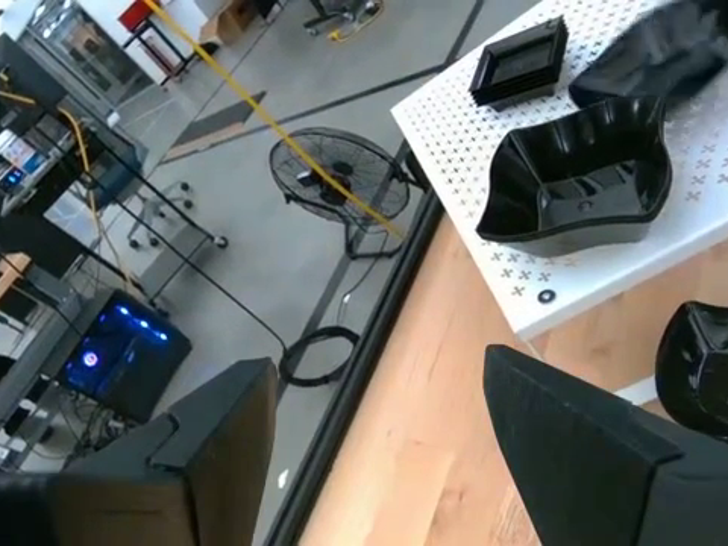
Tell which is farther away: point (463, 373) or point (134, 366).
point (134, 366)
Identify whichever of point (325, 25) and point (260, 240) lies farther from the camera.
point (325, 25)
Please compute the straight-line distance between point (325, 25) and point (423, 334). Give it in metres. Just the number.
4.46
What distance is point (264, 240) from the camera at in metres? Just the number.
2.67
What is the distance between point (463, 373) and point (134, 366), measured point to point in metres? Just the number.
2.17
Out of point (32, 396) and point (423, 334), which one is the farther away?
point (32, 396)
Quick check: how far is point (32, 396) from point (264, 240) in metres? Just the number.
1.38
